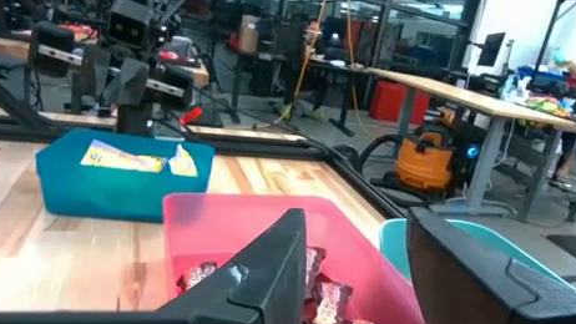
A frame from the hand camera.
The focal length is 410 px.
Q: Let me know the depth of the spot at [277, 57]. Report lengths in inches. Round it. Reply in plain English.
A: The camera is 152in from the spot at [277, 57].
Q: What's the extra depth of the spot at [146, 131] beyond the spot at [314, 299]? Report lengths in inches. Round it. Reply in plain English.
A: Roughly 10in.
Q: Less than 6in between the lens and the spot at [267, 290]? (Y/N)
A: Y.
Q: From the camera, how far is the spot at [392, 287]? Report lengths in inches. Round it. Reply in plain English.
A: Roughly 14in.
